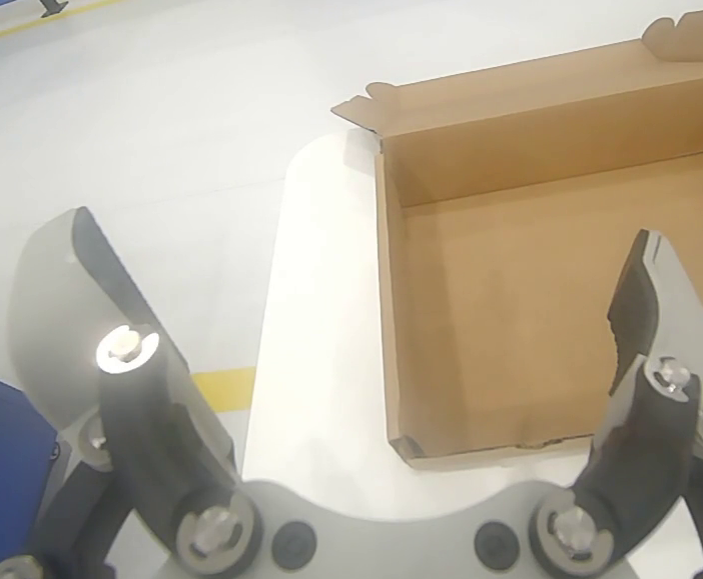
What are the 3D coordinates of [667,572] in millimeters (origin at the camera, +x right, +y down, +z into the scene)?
(160, 145, 242)

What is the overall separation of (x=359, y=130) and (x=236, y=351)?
3.084 ft

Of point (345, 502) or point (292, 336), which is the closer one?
point (345, 502)

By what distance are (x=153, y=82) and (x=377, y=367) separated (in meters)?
2.30

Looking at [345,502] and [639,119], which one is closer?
[345,502]

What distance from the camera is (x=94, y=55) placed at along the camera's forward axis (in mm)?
2528

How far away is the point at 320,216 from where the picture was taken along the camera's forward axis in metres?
0.44

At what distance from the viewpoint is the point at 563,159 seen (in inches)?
14.41

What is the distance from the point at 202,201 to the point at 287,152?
33.4 cm

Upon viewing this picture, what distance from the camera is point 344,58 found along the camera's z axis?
187.7 cm

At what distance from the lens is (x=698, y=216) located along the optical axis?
0.33 m

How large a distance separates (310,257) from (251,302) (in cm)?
99.8

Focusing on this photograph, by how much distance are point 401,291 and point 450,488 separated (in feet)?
0.41

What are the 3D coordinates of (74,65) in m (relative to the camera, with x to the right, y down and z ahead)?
(-1.500, -1.196, 2.526)

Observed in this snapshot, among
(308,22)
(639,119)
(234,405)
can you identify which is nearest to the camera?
(639,119)

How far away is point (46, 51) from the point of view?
8.947ft

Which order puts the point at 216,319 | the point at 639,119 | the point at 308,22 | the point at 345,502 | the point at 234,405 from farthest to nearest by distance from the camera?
1. the point at 308,22
2. the point at 216,319
3. the point at 234,405
4. the point at 639,119
5. the point at 345,502

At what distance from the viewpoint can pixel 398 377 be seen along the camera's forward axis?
0.891ft

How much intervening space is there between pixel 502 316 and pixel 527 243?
0.216 ft

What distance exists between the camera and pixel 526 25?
65.85 inches

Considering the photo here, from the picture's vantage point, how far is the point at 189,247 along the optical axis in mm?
1562

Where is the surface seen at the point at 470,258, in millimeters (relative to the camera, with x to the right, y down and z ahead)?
(92, -24, 369)

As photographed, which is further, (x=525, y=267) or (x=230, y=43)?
(x=230, y=43)
